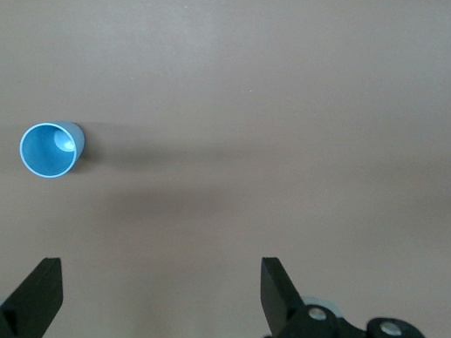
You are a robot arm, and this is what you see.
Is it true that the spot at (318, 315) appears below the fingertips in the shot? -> Yes.
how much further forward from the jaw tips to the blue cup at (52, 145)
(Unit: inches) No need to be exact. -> 16 inches.
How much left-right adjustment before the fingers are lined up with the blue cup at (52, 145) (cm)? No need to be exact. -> 21 centimeters left.
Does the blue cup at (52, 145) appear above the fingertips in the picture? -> Yes.
